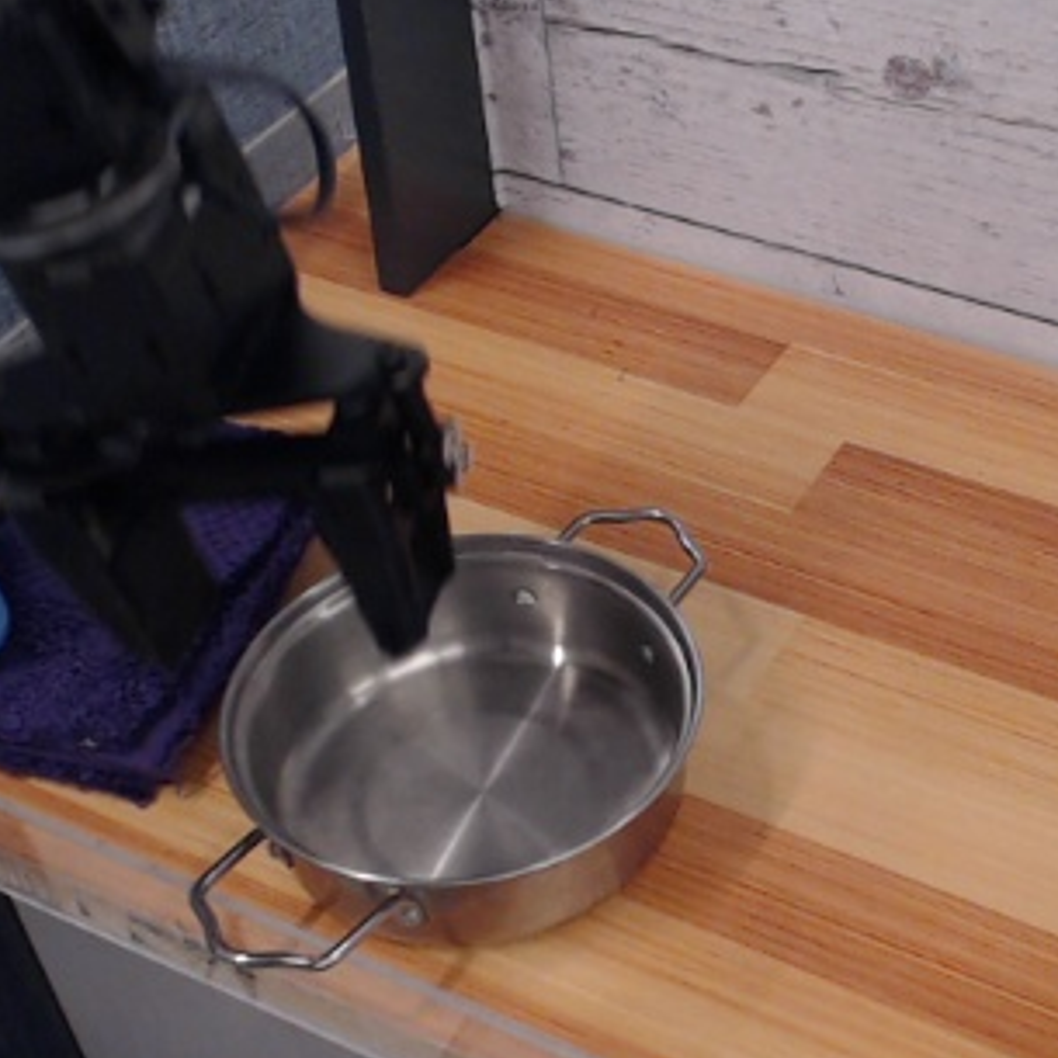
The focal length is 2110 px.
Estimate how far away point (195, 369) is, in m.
0.381
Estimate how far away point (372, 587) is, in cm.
41.1
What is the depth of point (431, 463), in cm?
39.6
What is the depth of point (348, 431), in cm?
39.3
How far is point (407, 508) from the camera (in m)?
0.403
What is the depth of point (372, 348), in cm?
38.9
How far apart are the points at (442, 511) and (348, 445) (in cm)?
3.5
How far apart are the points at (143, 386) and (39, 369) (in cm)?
3.9
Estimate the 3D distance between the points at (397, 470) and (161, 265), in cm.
5.7
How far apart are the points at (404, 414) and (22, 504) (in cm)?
8.1
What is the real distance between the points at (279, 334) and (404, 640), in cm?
6.5
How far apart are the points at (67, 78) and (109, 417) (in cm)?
7.0
